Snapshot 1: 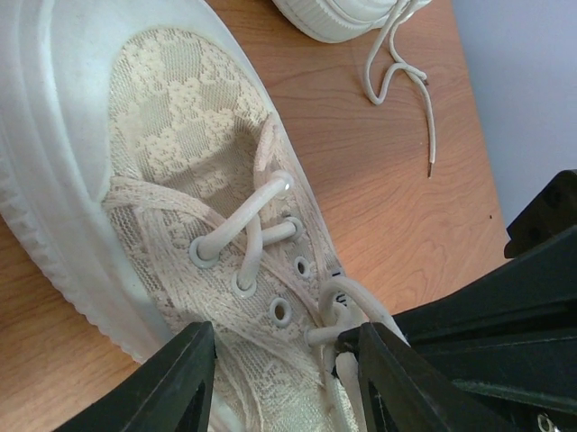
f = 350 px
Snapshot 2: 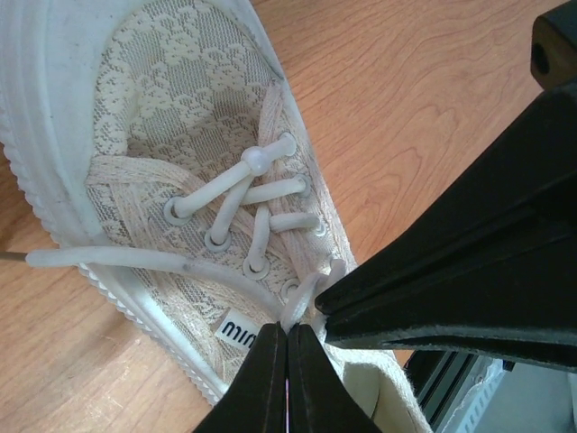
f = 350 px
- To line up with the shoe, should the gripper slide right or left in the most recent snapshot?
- left
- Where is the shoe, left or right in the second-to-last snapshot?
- left
